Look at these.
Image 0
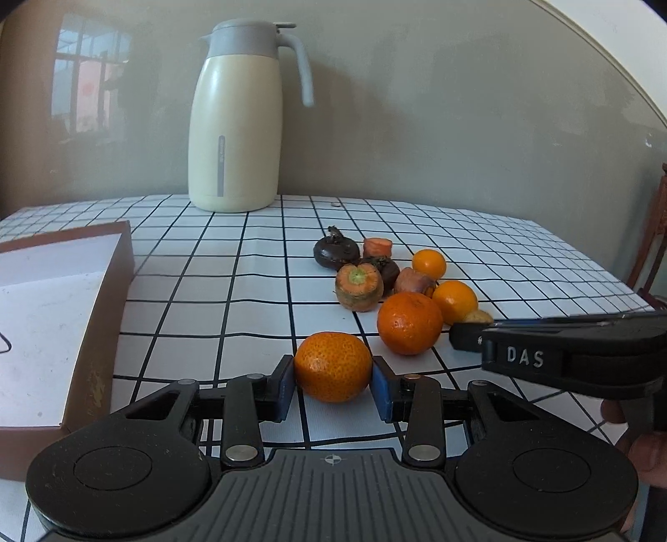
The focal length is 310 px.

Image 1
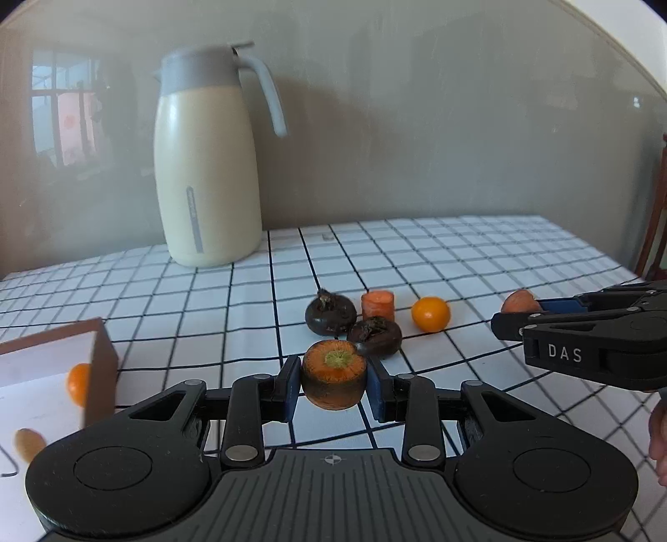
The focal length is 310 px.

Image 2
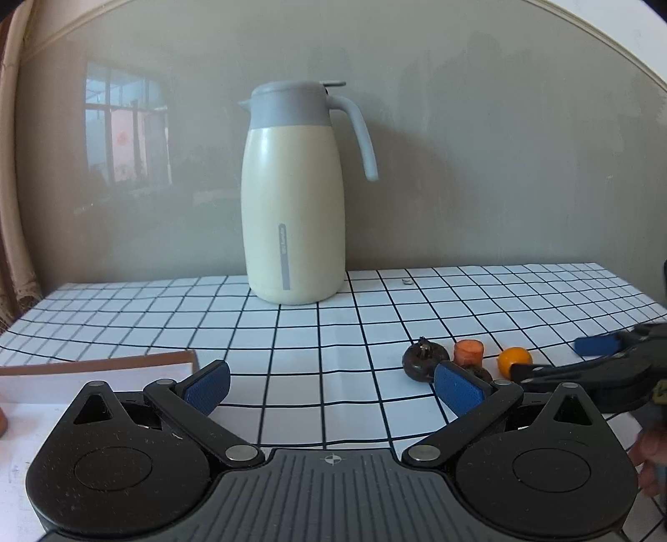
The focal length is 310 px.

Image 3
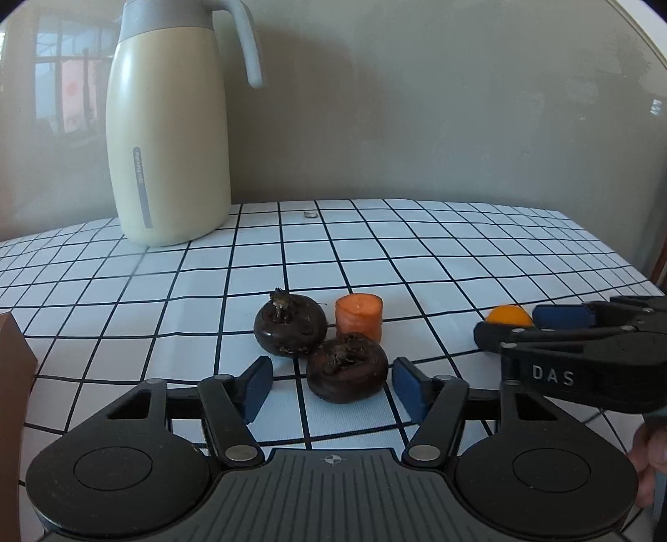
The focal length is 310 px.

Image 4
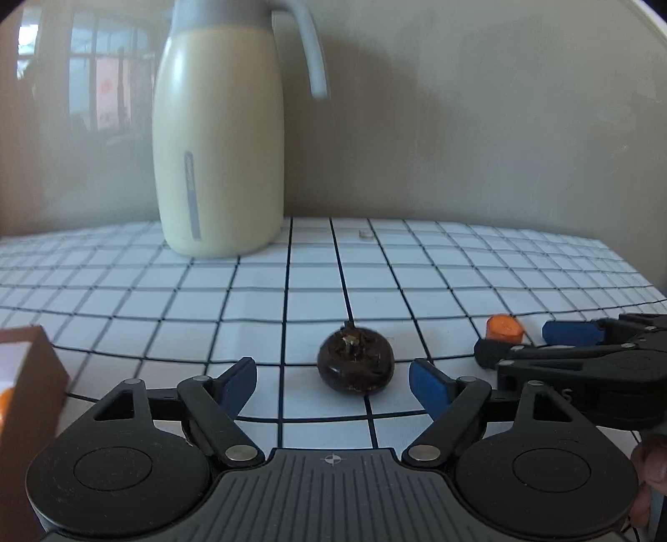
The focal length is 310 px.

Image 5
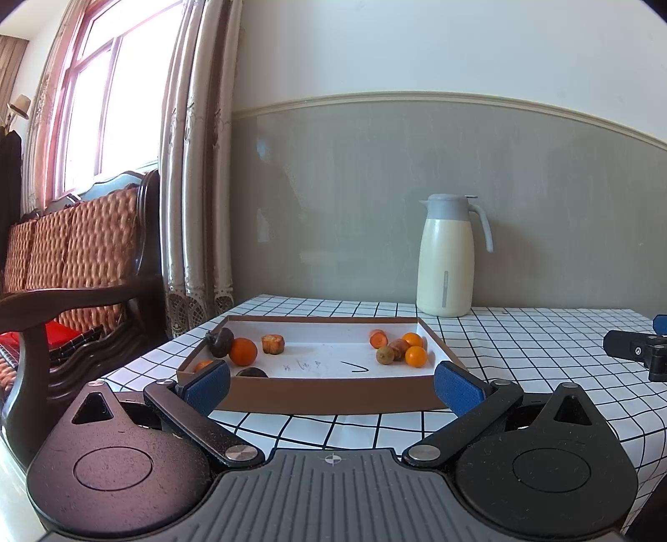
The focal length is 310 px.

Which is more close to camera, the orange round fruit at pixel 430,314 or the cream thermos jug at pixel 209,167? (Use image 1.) the orange round fruit
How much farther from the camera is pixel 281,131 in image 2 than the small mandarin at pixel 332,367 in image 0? 18.4 centimetres
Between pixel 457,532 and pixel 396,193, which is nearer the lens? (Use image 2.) pixel 457,532
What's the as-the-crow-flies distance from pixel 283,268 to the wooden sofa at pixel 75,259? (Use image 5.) 84.4 centimetres
